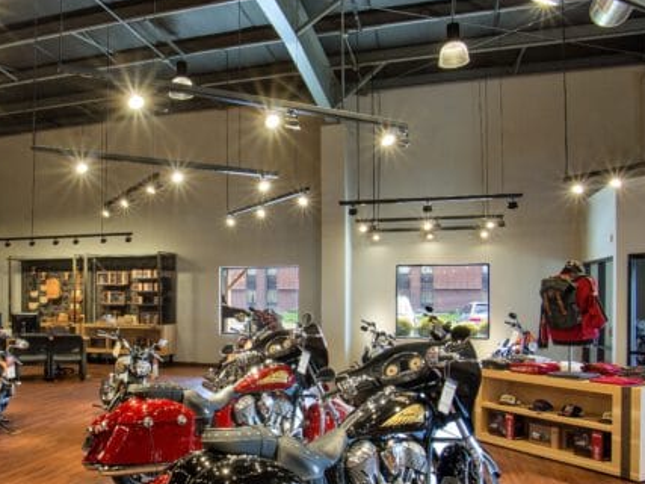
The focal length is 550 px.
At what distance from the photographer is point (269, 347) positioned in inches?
183

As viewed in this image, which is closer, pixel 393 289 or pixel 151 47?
pixel 151 47

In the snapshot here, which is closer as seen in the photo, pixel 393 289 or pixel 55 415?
pixel 55 415

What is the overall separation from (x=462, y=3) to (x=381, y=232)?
3.97 meters

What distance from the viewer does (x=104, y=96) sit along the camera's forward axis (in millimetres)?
10611

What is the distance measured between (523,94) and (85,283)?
9.50 m

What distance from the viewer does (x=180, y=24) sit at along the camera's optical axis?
841 centimetres

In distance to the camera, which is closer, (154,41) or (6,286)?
(154,41)

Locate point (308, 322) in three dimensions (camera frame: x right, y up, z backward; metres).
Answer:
(-0.15, -0.77, -5.19)

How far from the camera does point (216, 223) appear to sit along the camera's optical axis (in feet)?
38.4

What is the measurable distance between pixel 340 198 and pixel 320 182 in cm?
89

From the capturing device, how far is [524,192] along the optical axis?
10425 mm

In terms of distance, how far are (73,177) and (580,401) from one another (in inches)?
444

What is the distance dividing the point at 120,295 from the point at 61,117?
14.5 ft

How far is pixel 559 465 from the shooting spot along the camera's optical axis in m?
4.96

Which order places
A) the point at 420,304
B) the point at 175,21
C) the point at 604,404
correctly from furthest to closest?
the point at 420,304
the point at 175,21
the point at 604,404

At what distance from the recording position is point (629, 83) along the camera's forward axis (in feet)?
33.5

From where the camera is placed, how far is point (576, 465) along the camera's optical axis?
491cm

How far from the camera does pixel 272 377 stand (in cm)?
425

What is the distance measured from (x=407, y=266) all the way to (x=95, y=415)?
647cm

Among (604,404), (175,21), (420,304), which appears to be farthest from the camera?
(420,304)

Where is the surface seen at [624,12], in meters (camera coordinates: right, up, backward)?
(2.53, 1.94, -5.49)

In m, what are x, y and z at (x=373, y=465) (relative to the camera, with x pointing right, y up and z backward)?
(0.24, -1.07, -2.64)
